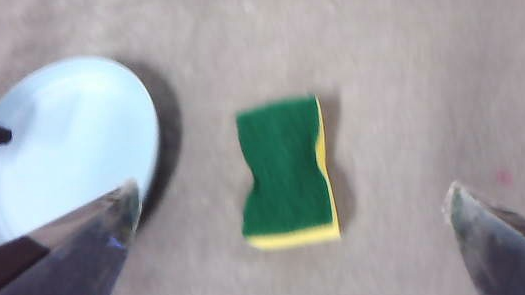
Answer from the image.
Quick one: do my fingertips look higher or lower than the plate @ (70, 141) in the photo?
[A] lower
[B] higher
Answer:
A
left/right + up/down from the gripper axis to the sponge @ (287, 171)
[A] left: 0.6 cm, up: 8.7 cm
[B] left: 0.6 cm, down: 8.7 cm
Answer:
B
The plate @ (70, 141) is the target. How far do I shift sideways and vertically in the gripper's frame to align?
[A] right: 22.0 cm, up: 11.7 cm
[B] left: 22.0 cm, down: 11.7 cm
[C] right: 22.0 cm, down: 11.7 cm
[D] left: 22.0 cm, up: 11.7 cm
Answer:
B
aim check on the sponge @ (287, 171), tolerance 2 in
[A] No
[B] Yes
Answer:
A
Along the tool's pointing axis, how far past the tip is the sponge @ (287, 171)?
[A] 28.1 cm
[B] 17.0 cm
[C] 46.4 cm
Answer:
B
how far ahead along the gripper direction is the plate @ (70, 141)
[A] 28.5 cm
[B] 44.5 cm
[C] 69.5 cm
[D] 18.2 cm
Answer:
A
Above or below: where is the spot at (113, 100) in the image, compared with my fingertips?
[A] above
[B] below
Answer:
A
